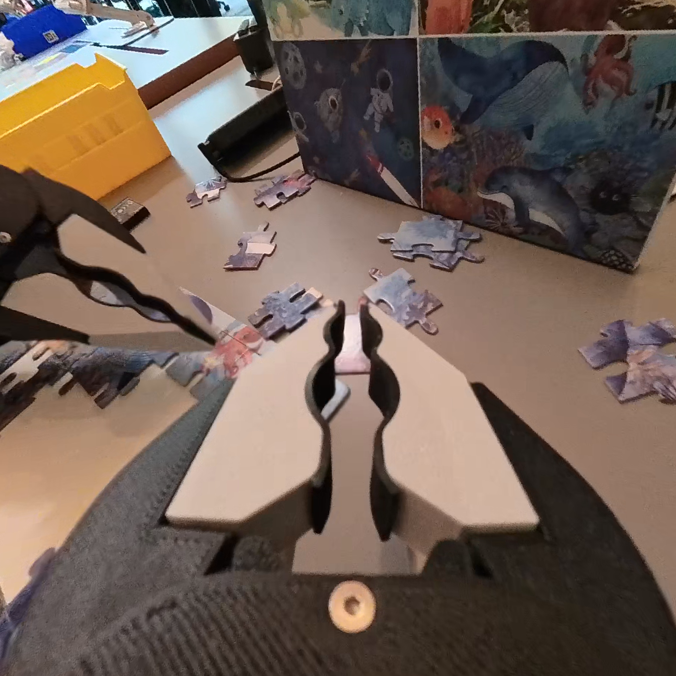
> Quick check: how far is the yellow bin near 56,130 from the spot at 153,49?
About 59.6 cm.
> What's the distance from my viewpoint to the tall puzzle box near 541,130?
About 20.6 cm.
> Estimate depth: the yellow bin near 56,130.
About 45.2 cm.
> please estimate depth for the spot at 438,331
About 23.2 cm.
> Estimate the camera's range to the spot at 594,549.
About 5.8 cm.
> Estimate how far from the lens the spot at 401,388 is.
About 9.2 cm.
